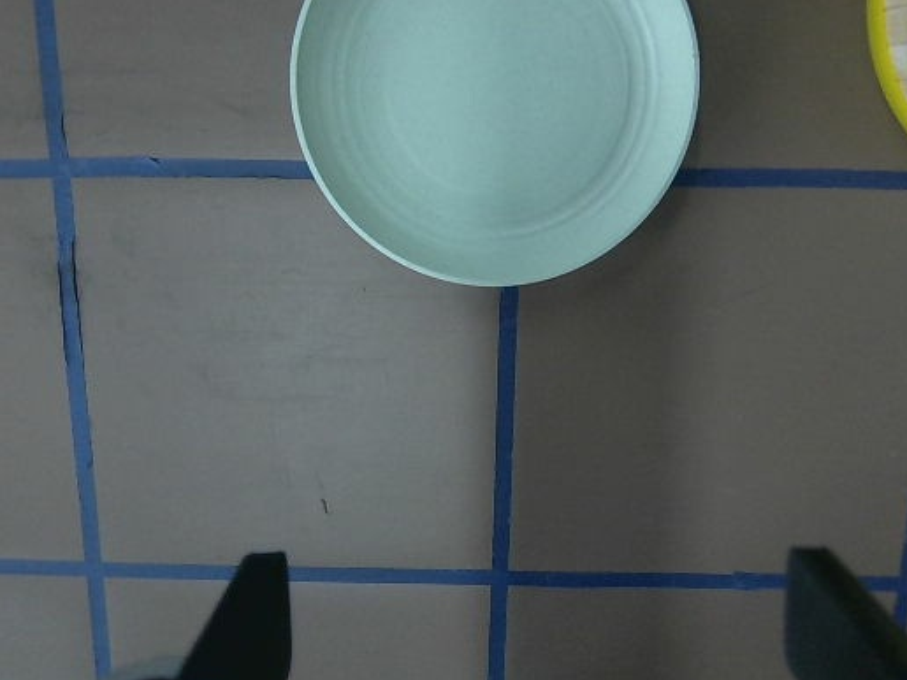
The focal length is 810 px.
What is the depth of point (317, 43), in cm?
40.0
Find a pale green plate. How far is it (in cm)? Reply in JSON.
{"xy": [496, 50], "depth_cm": 41.4}
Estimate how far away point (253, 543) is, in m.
0.478
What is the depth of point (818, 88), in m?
0.420
